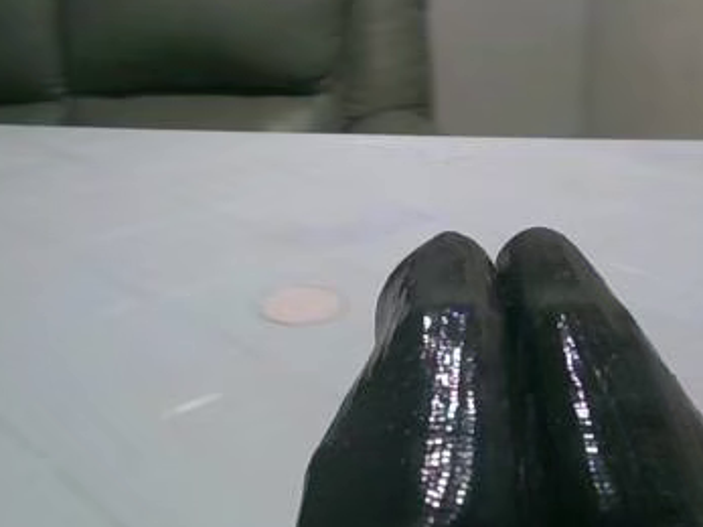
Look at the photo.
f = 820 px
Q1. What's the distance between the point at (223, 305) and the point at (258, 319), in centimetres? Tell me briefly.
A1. It's about 2.7 cm.

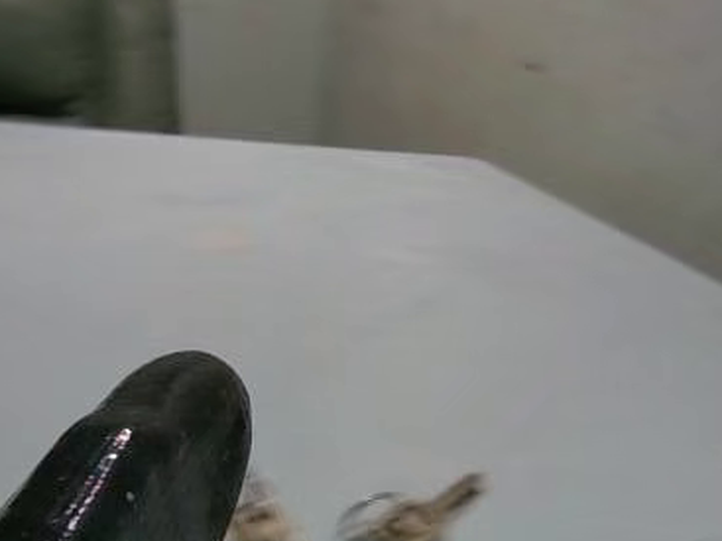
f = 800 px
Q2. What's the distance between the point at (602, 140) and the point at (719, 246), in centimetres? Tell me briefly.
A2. It's about 19.7 cm.

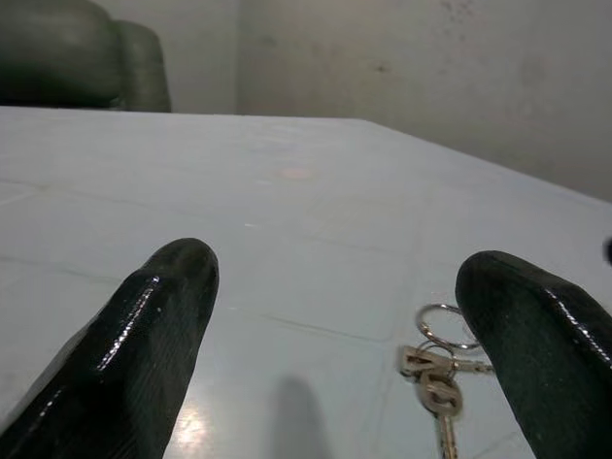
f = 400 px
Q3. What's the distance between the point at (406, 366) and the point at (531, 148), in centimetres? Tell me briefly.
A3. It's about 75.2 cm.

